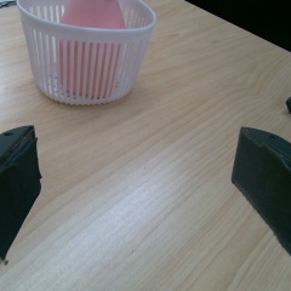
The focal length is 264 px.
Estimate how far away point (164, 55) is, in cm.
41.6
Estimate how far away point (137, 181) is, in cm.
24.9
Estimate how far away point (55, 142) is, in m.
0.267
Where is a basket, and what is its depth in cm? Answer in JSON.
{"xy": [86, 56], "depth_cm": 25.3}
